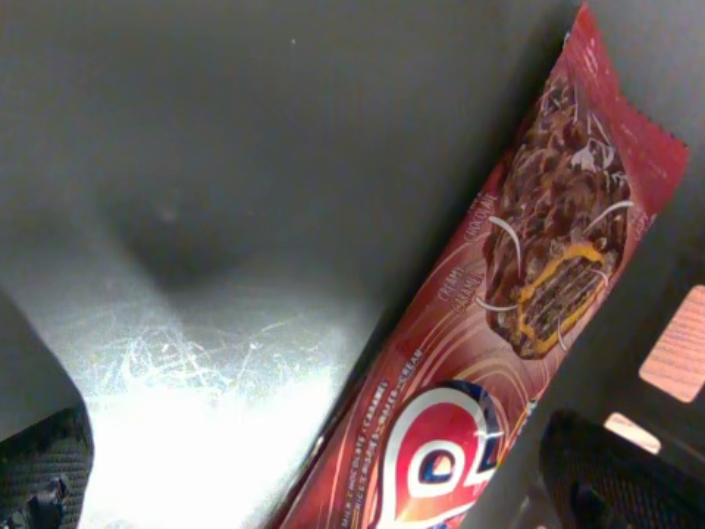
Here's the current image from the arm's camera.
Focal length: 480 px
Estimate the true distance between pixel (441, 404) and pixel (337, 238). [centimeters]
~4.1 centimeters
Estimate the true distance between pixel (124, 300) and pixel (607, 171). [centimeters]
~10.3 centimeters
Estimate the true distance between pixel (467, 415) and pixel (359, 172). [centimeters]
~5.5 centimeters
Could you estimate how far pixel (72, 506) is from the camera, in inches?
~3.5 inches
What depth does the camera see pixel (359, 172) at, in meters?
~0.096 meters
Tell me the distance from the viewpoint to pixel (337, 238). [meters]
~0.098 meters
